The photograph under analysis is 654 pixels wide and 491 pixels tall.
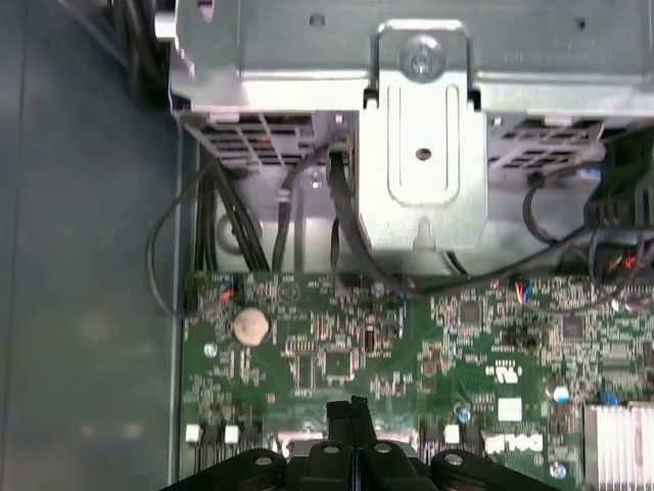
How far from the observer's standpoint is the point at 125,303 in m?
0.172

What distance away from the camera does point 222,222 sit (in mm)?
249

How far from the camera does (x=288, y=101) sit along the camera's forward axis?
0.156 meters

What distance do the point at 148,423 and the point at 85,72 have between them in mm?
156

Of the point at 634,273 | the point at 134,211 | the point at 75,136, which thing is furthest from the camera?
the point at 634,273

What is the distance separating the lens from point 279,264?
0.242 m

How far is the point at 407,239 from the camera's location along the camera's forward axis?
0.490 ft

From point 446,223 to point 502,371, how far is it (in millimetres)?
122

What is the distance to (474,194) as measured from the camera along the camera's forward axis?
15.0cm

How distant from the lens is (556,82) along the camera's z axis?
0.499 ft

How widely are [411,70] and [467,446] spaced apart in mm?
186

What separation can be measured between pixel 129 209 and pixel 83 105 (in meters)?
0.046

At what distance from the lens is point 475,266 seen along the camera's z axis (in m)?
0.242

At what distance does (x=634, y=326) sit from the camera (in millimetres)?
226

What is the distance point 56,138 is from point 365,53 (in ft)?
0.367

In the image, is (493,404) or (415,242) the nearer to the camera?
(415,242)

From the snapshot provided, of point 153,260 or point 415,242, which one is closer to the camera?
point 415,242

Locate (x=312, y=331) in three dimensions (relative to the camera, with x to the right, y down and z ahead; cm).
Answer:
(-0.7, 4.6, 22.9)

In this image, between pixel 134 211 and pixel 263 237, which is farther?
pixel 263 237

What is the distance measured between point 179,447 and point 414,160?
198 mm

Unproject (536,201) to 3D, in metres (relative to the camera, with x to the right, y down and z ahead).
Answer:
(0.129, -0.030, 0.245)

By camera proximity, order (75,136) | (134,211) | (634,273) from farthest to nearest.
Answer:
(634,273), (134,211), (75,136)

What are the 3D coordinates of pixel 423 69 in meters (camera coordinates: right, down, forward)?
(0.037, -0.068, 0.152)
